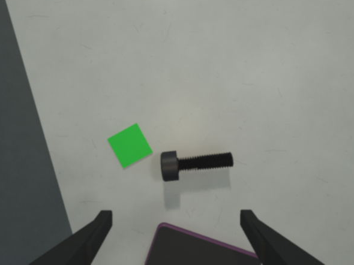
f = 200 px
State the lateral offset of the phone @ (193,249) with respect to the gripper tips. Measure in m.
0.024 metres right

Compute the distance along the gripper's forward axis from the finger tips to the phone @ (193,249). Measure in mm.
110 millimetres

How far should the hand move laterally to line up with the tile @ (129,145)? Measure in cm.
6.5 centimetres left

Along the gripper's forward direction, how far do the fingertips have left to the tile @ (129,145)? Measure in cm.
12.4 centimetres

